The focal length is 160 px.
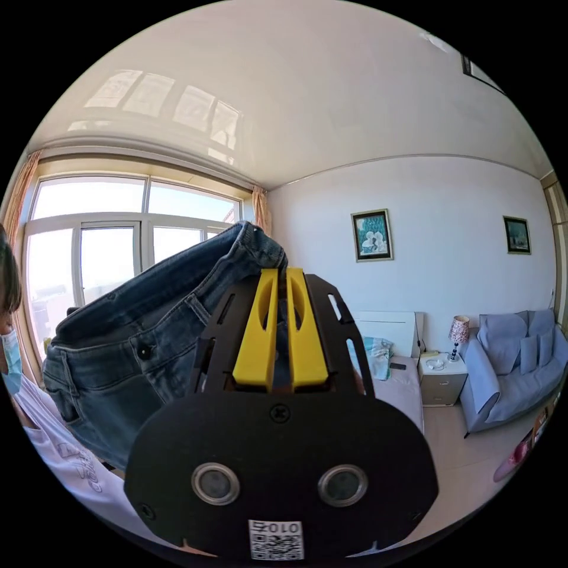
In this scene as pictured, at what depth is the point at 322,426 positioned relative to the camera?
4.2 centimetres

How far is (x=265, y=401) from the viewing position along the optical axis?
4.9cm
